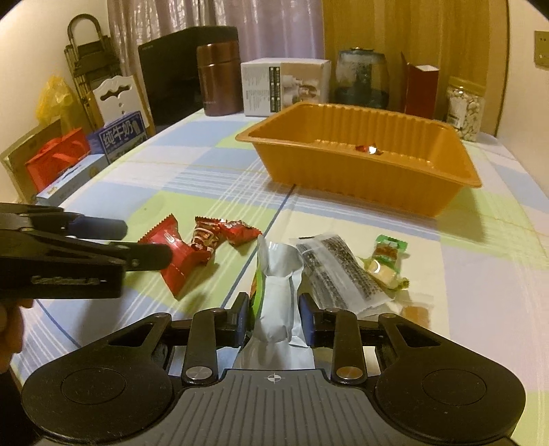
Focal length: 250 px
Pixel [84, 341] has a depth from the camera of 16 centimeters.
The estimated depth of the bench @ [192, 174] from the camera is 36 centimeters.
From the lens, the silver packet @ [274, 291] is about 13 centimeters away.
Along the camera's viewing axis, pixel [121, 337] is 7 centimeters out.
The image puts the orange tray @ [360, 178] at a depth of 25 centimeters.
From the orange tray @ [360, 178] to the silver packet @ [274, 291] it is 18 centimeters.
